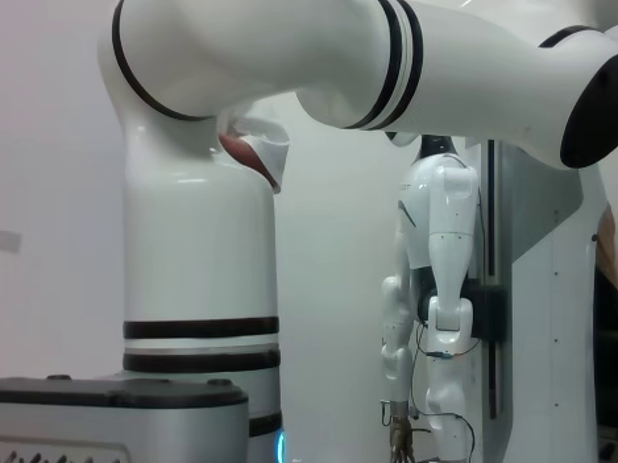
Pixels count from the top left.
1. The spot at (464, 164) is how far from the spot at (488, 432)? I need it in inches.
27.2 inches.
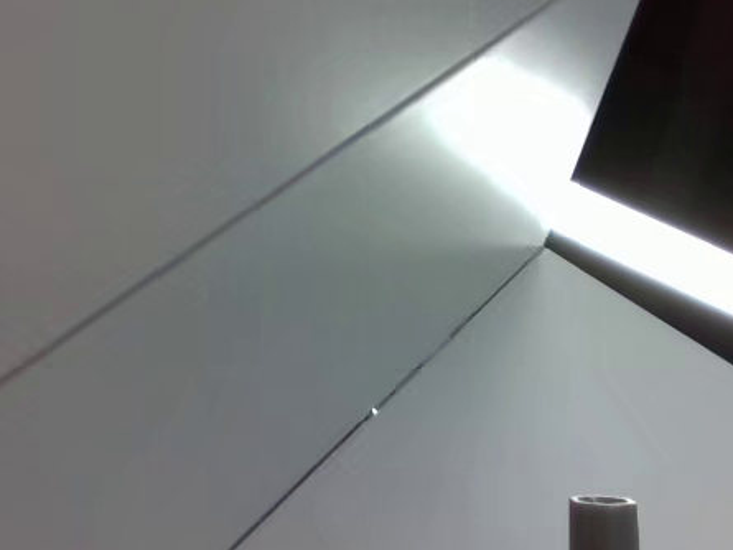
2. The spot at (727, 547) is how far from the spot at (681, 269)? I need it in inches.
100.4 inches.
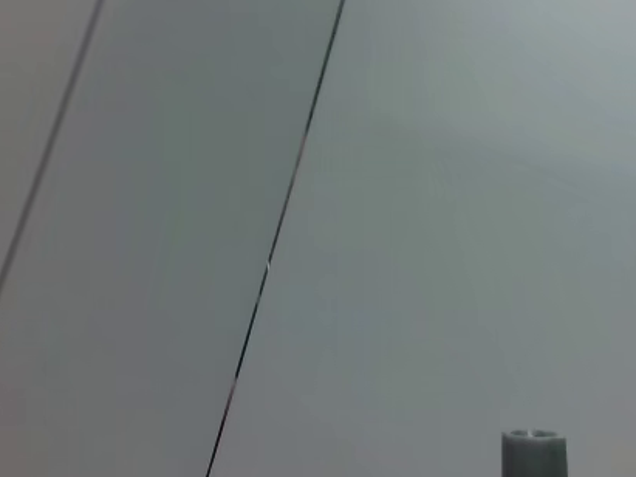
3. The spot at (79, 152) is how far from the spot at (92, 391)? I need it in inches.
6.2 inches.
